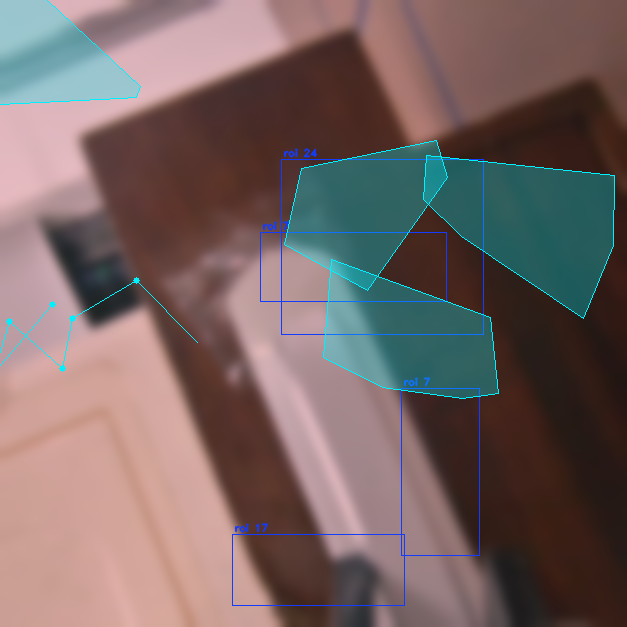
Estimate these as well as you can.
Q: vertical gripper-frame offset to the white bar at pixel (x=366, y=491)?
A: 0.8 in up
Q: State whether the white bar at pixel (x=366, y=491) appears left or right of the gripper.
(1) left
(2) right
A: 1
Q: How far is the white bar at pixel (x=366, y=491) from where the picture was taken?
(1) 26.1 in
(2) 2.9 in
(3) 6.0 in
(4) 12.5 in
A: 3
